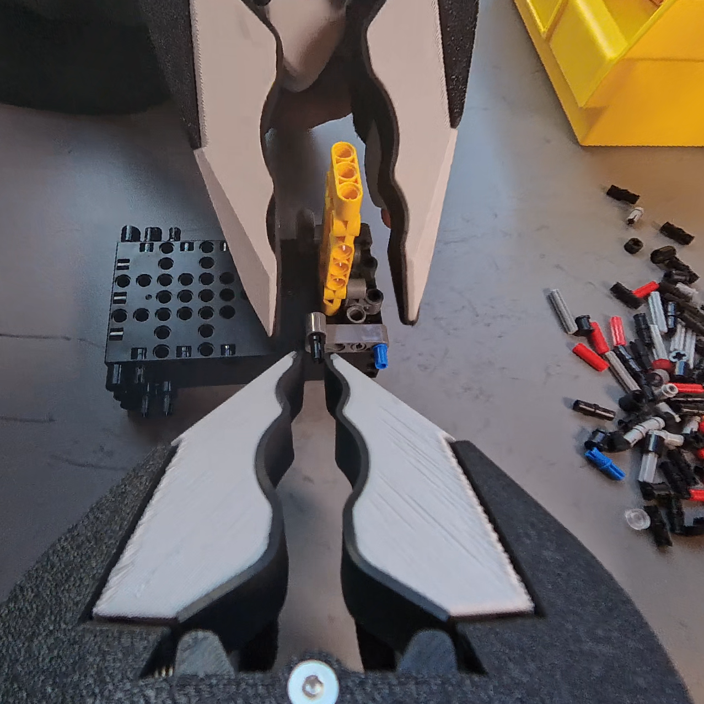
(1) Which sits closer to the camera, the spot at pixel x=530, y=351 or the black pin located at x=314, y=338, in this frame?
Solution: The black pin located at x=314, y=338.
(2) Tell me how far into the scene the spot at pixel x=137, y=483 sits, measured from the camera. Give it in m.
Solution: 0.079 m.
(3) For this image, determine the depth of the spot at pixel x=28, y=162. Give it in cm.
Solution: 22.6 cm.
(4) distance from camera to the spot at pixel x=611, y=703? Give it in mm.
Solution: 52 mm.
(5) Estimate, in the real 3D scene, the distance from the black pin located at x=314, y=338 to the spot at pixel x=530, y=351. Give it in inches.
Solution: 4.4 in.
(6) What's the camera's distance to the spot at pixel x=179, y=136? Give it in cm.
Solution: 25.0 cm.
